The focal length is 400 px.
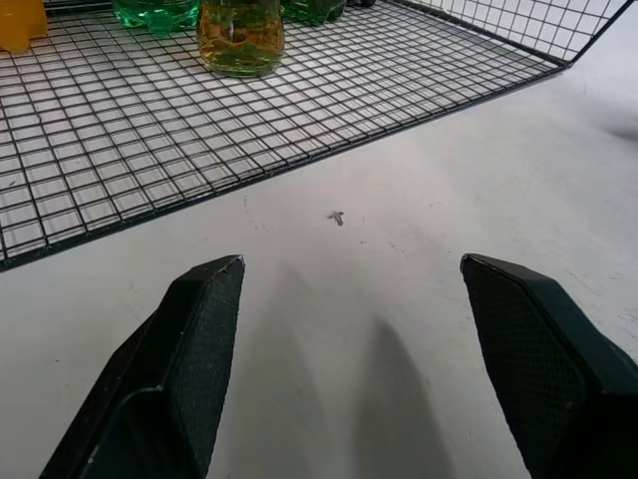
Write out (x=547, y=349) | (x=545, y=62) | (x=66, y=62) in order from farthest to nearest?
(x=545, y=62) > (x=66, y=62) > (x=547, y=349)

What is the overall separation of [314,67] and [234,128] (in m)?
0.101

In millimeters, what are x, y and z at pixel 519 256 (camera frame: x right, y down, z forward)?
(79, 7, 154)

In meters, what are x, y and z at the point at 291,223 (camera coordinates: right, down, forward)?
(-0.011, -0.007, 0.156)

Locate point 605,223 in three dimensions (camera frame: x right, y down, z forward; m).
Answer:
(0.129, -0.008, 0.175)

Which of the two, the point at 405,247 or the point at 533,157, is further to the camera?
the point at 533,157

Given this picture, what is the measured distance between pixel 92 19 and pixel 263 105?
185 millimetres

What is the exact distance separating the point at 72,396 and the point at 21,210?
3.41 inches

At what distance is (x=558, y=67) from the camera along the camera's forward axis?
12.02 inches

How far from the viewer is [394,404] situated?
10.7 cm

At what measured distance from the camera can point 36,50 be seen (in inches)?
9.90

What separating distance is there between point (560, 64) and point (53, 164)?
35.9 centimetres

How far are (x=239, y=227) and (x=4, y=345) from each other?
80 mm

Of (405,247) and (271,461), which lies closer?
(271,461)

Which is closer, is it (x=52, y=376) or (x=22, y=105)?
(x=52, y=376)

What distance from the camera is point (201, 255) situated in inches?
5.50

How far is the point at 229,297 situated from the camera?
0.312 ft

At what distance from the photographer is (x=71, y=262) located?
133mm

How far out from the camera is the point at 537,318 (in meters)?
0.069

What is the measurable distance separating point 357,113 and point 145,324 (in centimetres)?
19.1

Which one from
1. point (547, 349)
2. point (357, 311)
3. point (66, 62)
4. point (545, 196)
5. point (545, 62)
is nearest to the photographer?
point (547, 349)

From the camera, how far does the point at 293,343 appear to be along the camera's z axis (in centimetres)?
11.8

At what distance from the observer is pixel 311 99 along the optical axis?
0.238m
